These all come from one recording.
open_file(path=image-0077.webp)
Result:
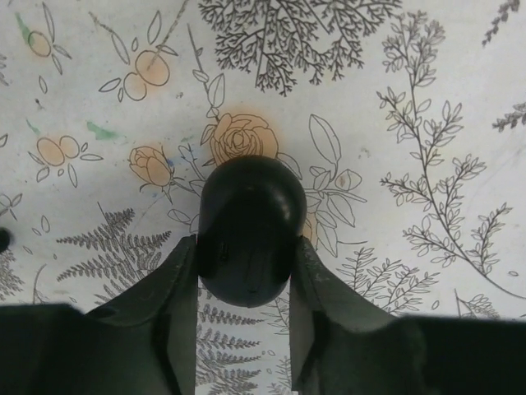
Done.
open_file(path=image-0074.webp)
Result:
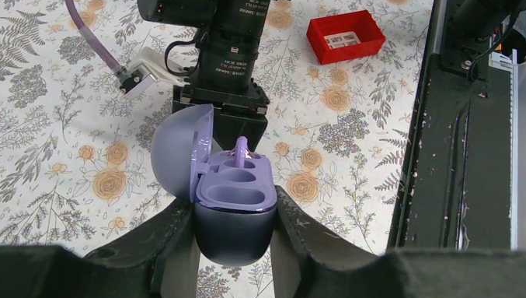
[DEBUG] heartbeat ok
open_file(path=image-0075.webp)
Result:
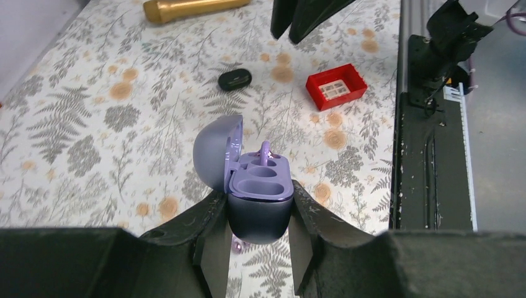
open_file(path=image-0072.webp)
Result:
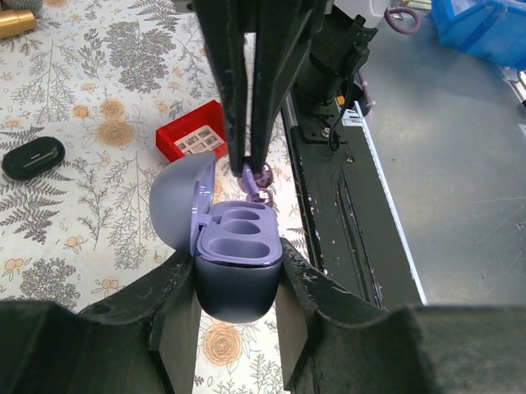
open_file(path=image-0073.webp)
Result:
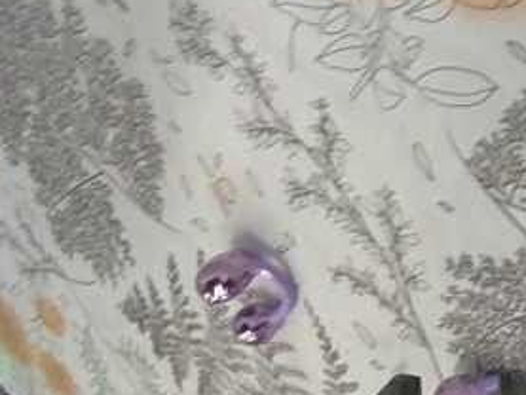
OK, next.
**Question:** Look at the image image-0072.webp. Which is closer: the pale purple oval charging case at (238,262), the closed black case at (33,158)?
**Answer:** pale purple oval charging case

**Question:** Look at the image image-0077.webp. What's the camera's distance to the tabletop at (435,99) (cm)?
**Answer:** 11.9

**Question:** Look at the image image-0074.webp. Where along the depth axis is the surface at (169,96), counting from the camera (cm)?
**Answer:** 46.0

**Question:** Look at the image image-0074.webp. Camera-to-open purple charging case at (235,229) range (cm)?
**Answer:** 10.2

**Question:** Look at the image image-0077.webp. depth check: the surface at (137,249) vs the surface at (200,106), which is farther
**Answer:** surface at (137,249)

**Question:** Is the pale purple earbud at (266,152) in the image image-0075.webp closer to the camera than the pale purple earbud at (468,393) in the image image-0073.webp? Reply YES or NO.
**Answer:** YES

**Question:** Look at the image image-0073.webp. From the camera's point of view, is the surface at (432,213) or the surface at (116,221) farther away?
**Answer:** surface at (116,221)

